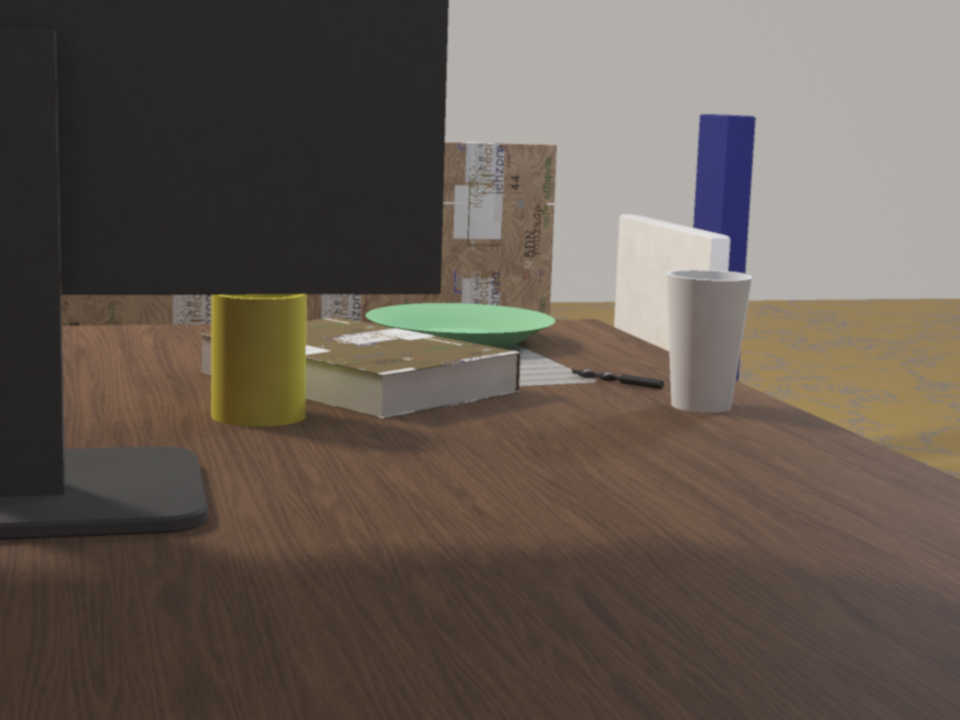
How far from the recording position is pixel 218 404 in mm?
1097

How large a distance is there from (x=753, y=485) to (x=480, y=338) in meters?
0.490

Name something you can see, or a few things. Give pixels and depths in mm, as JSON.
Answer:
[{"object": "cup", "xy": [705, 336], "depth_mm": 1170}, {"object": "book", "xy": [396, 369], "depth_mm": 1141}]

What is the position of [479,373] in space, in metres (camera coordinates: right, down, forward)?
(0.000, 0.011, 1.204)

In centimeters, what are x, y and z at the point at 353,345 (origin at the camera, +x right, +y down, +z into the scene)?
(-10.9, -1.3, 124.1)

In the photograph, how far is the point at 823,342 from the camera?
5.315 meters

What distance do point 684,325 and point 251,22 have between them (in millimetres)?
472

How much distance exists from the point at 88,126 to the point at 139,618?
31.2 cm

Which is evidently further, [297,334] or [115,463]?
[297,334]

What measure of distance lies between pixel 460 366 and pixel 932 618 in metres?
0.535

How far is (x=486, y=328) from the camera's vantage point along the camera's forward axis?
1.543 m

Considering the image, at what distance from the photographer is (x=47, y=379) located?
842 millimetres

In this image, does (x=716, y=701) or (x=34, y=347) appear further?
(x=34, y=347)

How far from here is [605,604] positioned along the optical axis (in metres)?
0.730

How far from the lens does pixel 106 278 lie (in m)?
0.865

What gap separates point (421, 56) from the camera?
0.886 meters

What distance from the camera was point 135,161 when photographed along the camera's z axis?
85.7 centimetres

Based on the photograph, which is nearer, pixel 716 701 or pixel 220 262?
pixel 716 701
